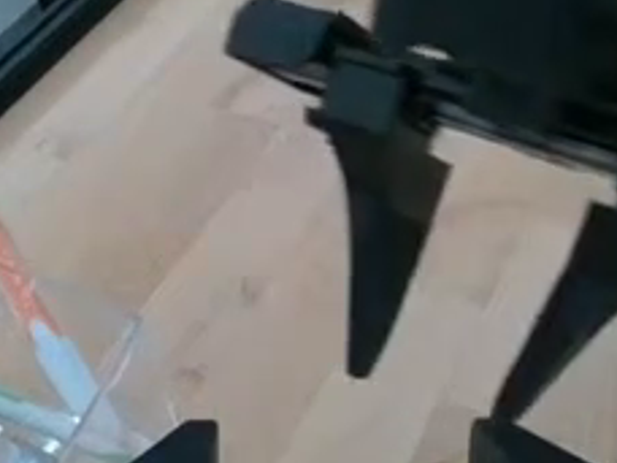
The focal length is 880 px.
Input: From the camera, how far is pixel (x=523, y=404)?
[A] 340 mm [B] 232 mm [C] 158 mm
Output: B
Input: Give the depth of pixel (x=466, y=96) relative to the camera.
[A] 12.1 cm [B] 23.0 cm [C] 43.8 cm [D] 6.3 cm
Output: B
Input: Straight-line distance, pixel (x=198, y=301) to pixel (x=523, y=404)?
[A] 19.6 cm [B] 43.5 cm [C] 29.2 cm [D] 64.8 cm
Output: A
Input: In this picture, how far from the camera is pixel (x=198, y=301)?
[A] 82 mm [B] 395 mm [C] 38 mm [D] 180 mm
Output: B
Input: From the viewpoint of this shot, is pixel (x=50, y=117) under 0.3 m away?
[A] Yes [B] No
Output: B
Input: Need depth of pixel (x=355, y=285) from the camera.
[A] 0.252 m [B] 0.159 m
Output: A
